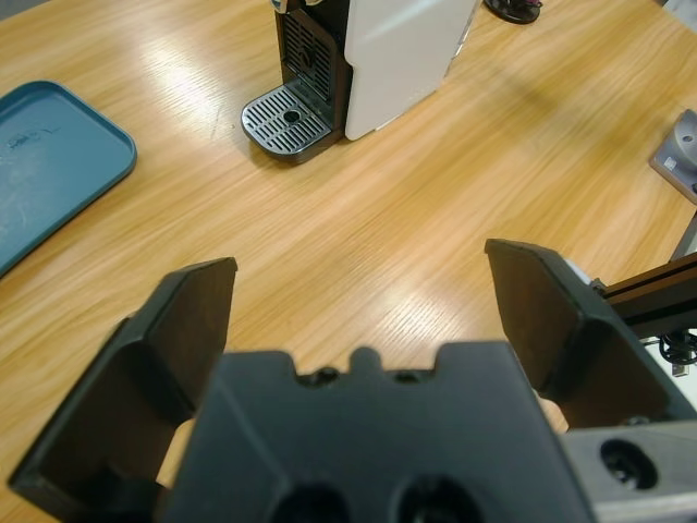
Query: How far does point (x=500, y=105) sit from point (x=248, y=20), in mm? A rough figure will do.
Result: 364
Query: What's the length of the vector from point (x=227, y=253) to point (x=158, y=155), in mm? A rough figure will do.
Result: 136
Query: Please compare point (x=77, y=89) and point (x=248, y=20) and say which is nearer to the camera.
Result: point (x=77, y=89)
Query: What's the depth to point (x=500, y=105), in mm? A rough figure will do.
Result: 457
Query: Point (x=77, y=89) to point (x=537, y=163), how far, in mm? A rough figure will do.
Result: 562
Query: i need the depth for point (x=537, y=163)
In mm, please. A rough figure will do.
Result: 430
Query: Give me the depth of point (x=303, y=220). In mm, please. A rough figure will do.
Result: 346
